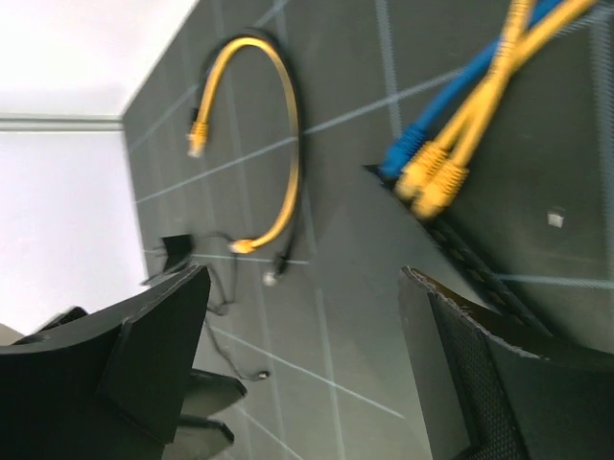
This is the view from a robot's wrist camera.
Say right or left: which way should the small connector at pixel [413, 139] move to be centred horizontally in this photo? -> left
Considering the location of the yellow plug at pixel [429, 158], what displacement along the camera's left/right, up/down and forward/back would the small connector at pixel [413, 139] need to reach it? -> right by 7 millimeters; down by 12 millimeters; back by 7 millimeters
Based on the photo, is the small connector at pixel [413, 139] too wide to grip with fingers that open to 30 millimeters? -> no
